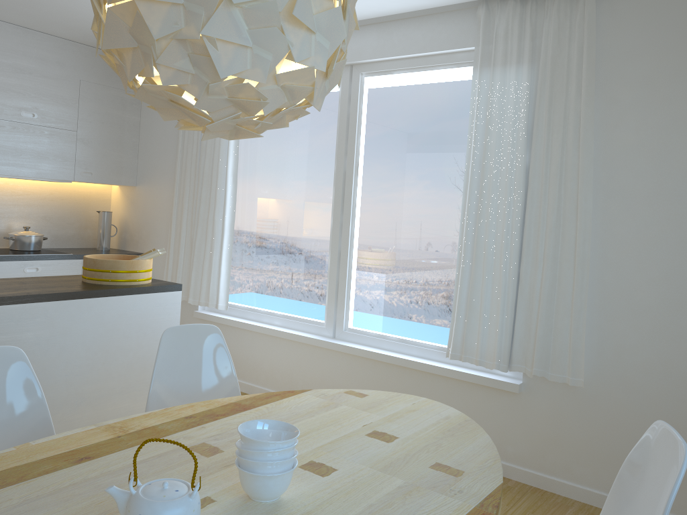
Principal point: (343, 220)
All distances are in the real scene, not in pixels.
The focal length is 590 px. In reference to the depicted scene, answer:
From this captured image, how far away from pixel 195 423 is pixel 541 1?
2.80 m

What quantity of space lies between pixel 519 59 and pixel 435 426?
7.13ft

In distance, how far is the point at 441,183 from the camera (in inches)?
147

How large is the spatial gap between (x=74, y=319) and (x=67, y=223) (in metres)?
2.73

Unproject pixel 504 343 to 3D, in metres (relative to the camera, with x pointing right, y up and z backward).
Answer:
(0.88, -0.67, -3.24)

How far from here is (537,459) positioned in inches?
128

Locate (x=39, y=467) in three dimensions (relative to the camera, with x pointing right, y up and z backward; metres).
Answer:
(-0.77, -0.63, -1.51)

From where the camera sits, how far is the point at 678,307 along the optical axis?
2.87 meters

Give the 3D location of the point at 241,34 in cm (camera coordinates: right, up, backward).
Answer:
(-21, 38, -120)

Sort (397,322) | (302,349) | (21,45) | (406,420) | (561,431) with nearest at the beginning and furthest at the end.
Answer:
(406,420)
(561,431)
(397,322)
(302,349)
(21,45)

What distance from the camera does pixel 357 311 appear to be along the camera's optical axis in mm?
4088

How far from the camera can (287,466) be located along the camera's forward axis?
1.40m

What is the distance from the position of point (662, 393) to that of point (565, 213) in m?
0.99

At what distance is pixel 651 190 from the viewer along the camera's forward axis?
9.70ft

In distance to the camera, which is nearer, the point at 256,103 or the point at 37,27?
the point at 256,103

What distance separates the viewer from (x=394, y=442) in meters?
1.83

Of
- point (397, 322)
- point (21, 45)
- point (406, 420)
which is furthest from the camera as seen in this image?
point (21, 45)

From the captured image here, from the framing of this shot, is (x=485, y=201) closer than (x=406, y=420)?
No

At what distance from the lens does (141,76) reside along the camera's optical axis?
4.25ft

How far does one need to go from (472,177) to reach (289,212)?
5.15 feet

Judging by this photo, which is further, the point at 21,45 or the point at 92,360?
the point at 21,45

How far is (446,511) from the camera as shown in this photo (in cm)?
141

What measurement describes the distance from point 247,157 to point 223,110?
3472mm
